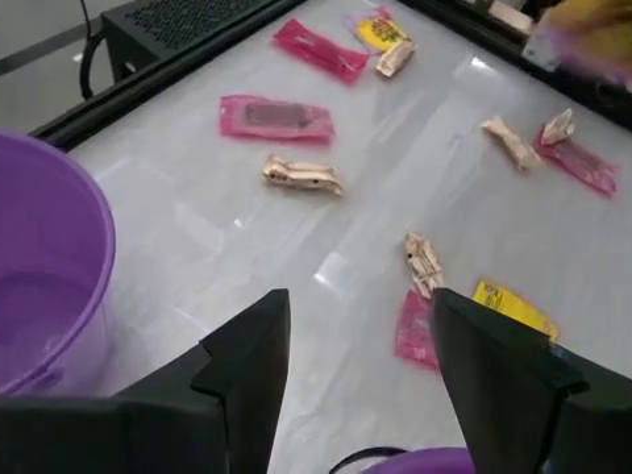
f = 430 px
> With a dark bar growing down from the image's top, would the yellow packet @ <493, 295> stay uncovered longer than the pink-red packet @ <256, 116>?
yes
> If the picture were flipped upside down, would the yellow packet @ <493, 295> be below the pink-red packet @ <256, 116>?
no
> In a horizontally flipped copy of this photo, which side would the yellow packet @ <493, 295> be on compared with the pink-red packet @ <256, 116>, left or right?
left
> If you listed the objects in the order a Hebrew reader scans a line, which comes last, the pink-red packet @ <256, 116> or the yellow packet @ <493, 295>?
the pink-red packet
